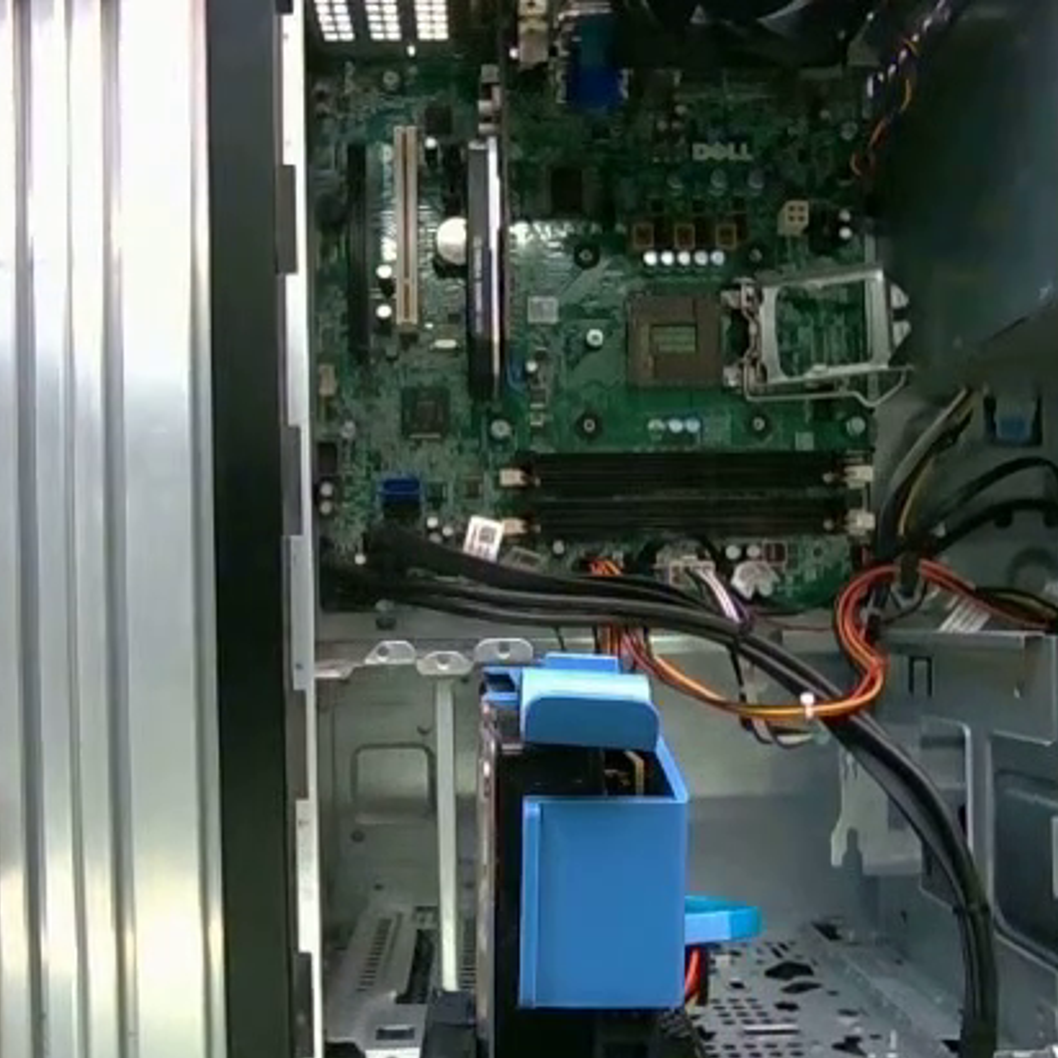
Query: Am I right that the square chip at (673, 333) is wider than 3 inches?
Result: No.
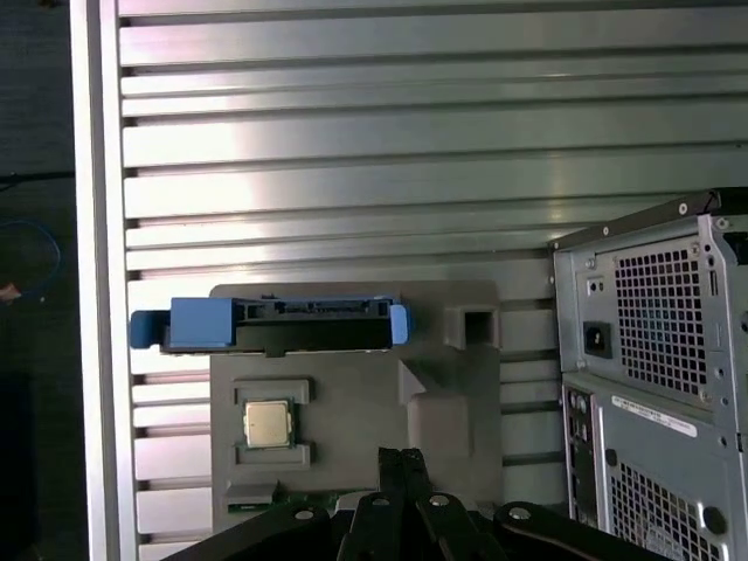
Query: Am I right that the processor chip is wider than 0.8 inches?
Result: Yes.
